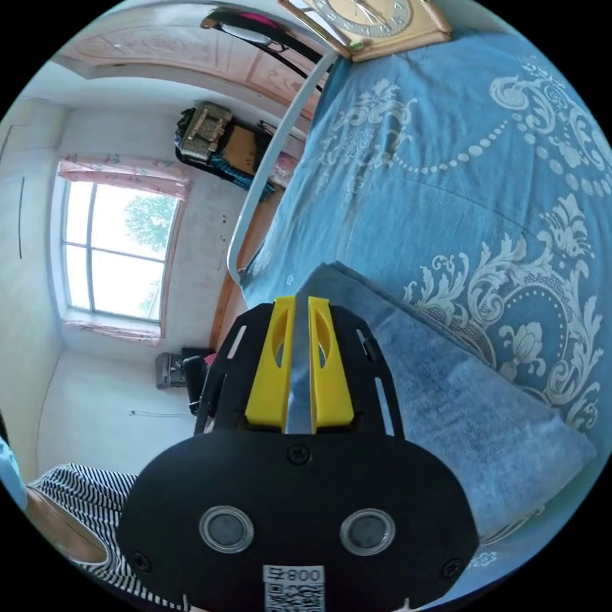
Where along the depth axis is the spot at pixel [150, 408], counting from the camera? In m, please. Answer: 2.356 m
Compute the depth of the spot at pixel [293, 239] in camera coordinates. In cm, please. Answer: 43.0 cm
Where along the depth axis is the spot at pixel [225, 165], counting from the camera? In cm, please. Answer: 138.7 cm
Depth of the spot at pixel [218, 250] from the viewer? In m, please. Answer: 2.455 m
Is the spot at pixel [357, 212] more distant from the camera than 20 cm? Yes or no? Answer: yes
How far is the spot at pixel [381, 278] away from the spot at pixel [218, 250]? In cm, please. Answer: 265.7 cm
